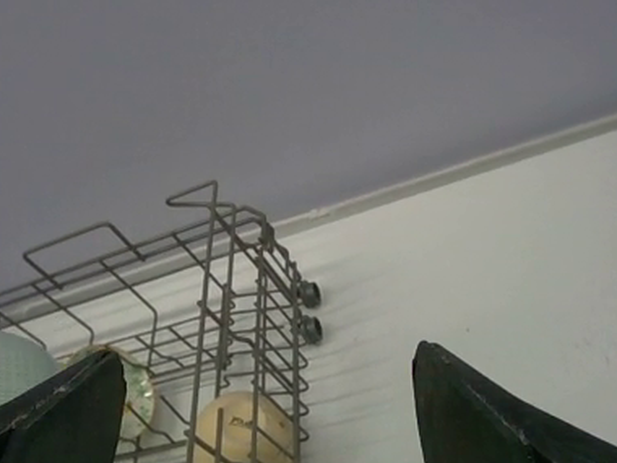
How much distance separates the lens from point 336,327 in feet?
2.48

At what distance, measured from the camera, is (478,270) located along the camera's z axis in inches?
28.51

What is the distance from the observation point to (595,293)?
25.60 inches

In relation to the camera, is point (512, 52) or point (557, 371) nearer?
point (557, 371)

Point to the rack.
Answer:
[231, 273]

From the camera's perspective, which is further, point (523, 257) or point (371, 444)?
point (523, 257)

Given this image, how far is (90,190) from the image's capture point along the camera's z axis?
0.86 meters

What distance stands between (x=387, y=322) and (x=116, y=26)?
437 millimetres

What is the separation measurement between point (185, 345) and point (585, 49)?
590mm

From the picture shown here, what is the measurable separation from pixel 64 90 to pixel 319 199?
0.35 m

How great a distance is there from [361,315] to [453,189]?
20.2 centimetres

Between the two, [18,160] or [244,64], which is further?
[18,160]

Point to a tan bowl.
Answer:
(244, 444)

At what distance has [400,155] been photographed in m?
0.83

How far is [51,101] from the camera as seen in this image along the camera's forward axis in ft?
2.48

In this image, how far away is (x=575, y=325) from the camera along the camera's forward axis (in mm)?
638

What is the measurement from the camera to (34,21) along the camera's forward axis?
2.233ft

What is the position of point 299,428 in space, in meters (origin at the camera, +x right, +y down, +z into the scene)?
(-0.009, 0.200, 0.642)

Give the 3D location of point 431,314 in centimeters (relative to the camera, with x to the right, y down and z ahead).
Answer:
(13.6, 9.3, 71.4)
